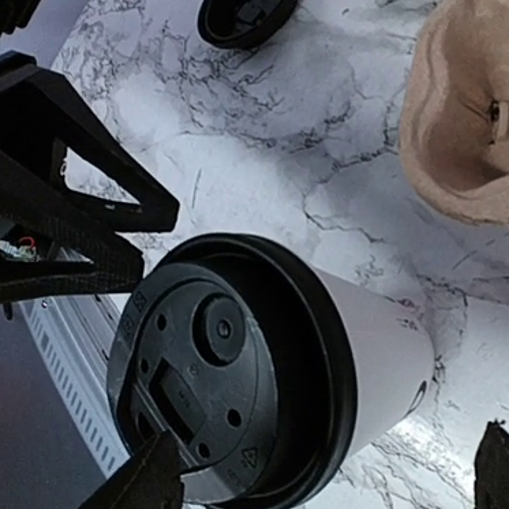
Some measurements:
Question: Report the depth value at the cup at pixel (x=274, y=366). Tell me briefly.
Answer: About 4.2 inches from the camera.

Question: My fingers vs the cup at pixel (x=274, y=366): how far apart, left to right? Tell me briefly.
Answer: Approximately 0.5 inches left.

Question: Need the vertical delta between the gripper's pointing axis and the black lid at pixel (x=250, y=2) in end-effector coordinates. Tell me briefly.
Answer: Roughly 3.6 inches up.

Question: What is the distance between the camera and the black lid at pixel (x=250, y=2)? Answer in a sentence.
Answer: I'd say 13.3 inches.

